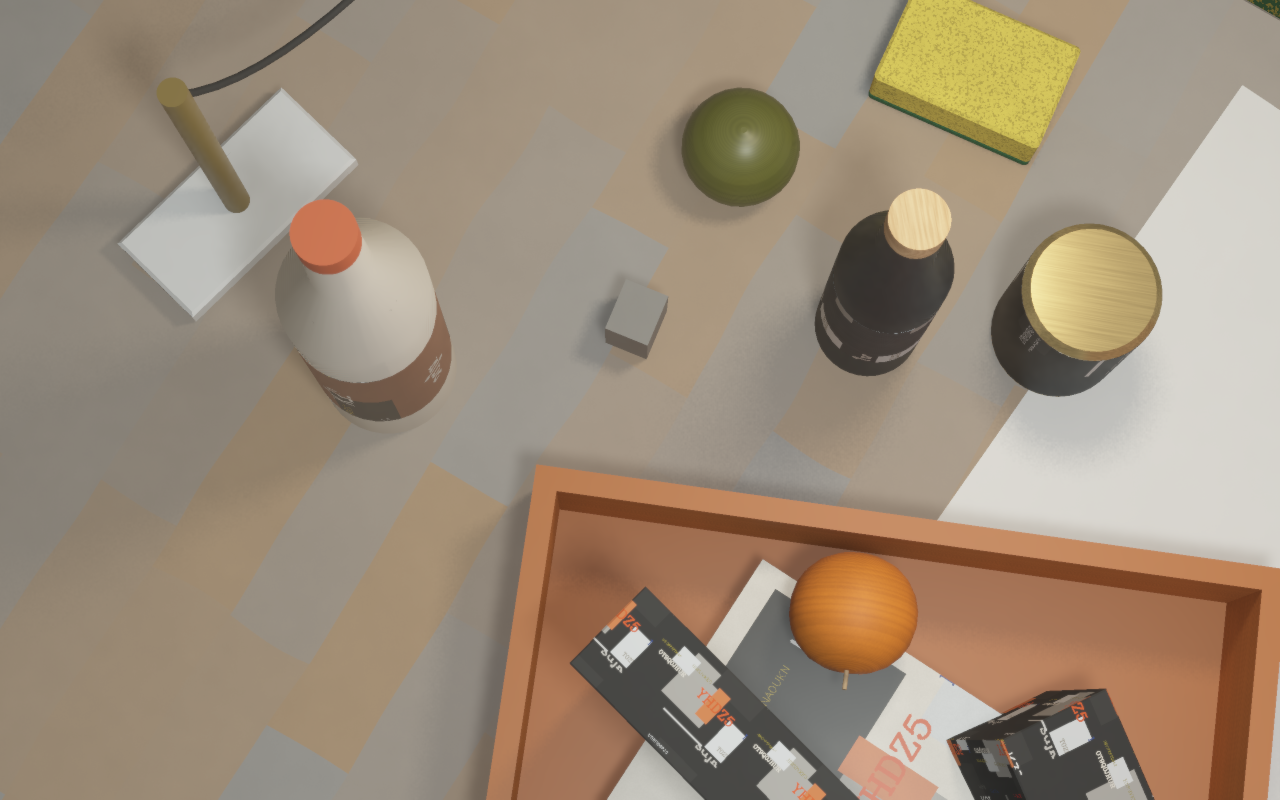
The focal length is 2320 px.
How far back from the lens is the ball at pixel (x=740, y=147)? No need to be exact.
Answer:
1.3m
Which sits in front relative to the camera, the bottle at pixel (x=886, y=285) or pixel (x=1103, y=39)?
Answer:
the bottle at pixel (x=886, y=285)
Find the distance between pixel (x=881, y=752) and the camera. No need to be exact.
Answer:
1.2m
Depth estimate for the block at pixel (x=636, y=319), please. No need to be exact.
Answer:
1.3m
What's the camera's distance to pixel (x=1016, y=703)? No need to be exact.
Answer:
1.3m
Measure the bottle at pixel (x=886, y=285) to the block at pixel (x=636, y=319), straight line. No need to be exact.
Answer:
0.2m
